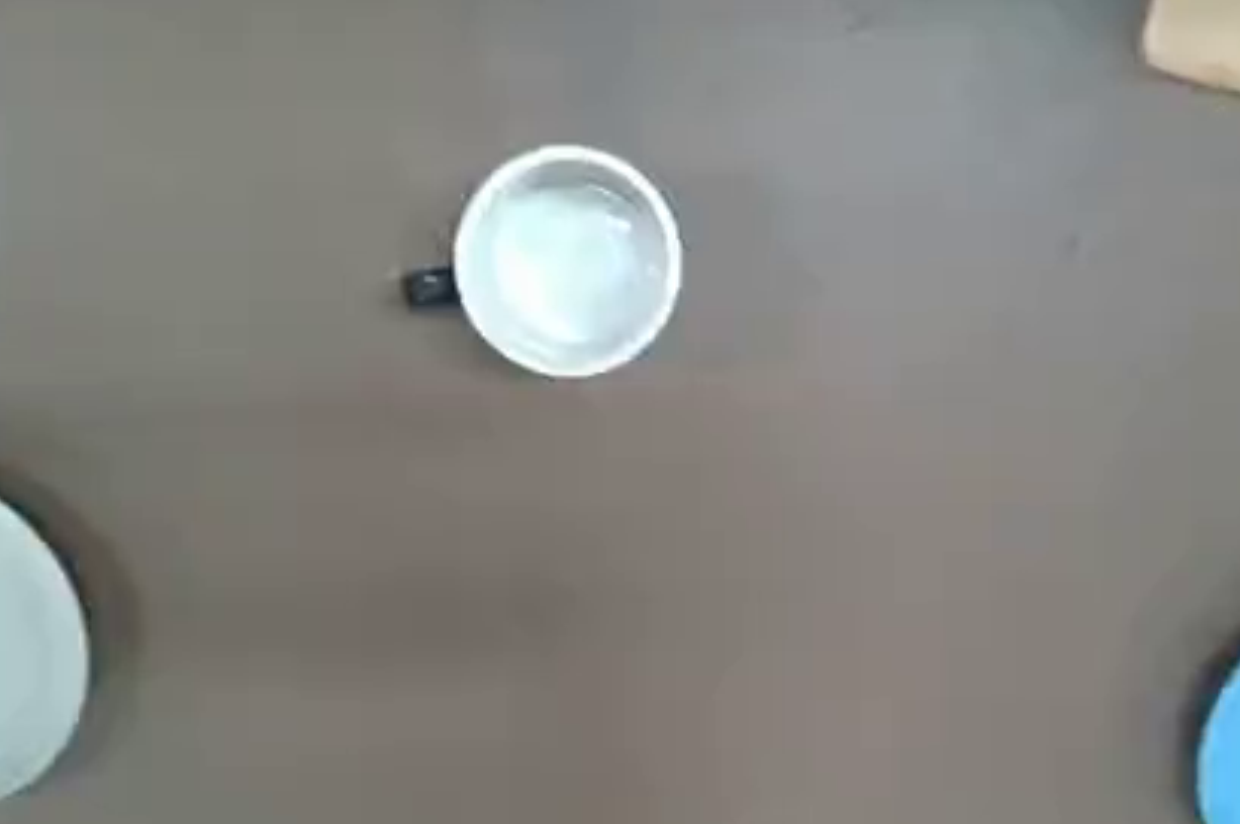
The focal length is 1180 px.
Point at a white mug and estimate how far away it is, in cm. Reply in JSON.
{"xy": [565, 271], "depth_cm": 56.8}
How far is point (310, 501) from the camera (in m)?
0.613
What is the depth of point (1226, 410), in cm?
59.5
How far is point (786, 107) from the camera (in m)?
0.559
